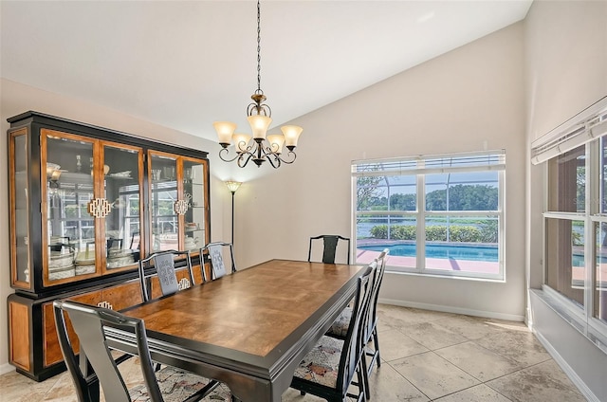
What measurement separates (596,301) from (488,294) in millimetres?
1472

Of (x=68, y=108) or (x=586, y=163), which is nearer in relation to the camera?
(x=586, y=163)

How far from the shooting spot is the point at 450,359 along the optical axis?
102 inches

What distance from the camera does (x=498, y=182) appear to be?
3615 mm

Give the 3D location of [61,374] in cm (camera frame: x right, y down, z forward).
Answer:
(-196, 140, 235)

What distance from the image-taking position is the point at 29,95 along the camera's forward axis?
248 centimetres

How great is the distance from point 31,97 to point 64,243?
1.28 meters

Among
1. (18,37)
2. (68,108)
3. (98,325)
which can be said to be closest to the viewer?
(98,325)

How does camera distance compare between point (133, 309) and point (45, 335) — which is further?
point (45, 335)

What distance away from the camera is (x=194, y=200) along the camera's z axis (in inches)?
153

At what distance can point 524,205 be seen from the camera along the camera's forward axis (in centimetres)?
340

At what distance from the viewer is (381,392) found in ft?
7.07

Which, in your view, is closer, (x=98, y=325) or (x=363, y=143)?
(x=98, y=325)

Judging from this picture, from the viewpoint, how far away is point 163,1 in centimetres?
207

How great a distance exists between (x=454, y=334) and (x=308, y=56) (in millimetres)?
3361

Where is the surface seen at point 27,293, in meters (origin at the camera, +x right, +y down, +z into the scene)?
(-2.17, 0.73, 2.28)

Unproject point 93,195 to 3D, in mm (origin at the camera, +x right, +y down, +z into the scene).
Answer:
(-1917, -48, 2652)

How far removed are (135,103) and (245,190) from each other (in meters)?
2.22

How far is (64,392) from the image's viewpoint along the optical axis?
2117mm

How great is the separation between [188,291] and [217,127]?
3.93 feet

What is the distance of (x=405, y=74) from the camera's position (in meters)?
3.98

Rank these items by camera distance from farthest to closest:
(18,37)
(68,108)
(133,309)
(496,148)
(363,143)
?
(363,143), (496,148), (68,108), (18,37), (133,309)

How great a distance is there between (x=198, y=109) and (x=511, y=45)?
382 centimetres
